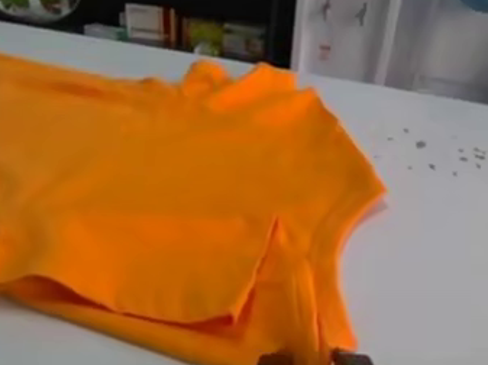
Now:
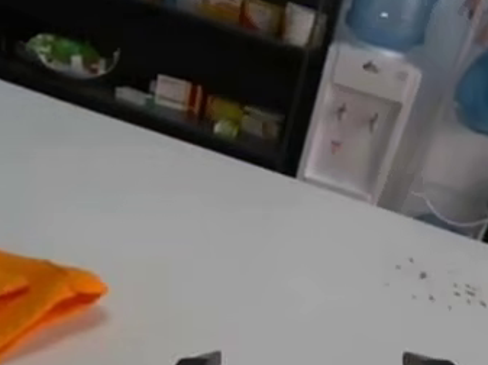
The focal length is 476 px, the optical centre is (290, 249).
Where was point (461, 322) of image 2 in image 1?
[470, 187]
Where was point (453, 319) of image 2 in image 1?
[461, 185]
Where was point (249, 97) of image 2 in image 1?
[227, 14]
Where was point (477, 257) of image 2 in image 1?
[485, 120]
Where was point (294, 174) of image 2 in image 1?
hidden
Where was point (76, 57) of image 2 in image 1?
out of view
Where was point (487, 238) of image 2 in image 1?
out of view
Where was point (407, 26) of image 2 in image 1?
out of view
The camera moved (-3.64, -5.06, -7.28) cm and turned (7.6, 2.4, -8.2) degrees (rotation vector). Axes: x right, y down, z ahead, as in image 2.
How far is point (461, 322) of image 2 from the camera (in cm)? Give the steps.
Same point in image 1: (470, 187)
Lens distortion: small
Corrected for the turn = (470, 187) rotated by (-7.6, -2.4, 8.2) degrees = (449, 275)
Shift in y = 275 - 322 = -47 px
Pixels from centre = 275 - 249 = 26 px
Depth = (focal length · move down - pixels from centre · move ahead) / shift = (476 · (-5.06) - 26 · (-7.28)) / (-47) = (-2408.56 - (-189.28)) / (-47) = -2219.28 / (-47) = 47.2 cm
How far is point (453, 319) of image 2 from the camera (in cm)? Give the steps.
Same point in image 1: (461, 185)
Lens distortion: small
Corrected for the turn = (461, 185) rotated by (-7.6, -2.4, 8.2) degrees = (441, 272)
Shift in y = 272 - 319 = -47 px
Pixels from centre = 272 - 249 = 23 px
Depth = (focal length · move down - pixels from centre · move ahead) / shift = (476 · (-5.06) - 23 · (-7.28)) / (-47) = (-2408.56 - (-167.44)) / (-47) = -2241.12 / (-47) = 47.7 cm
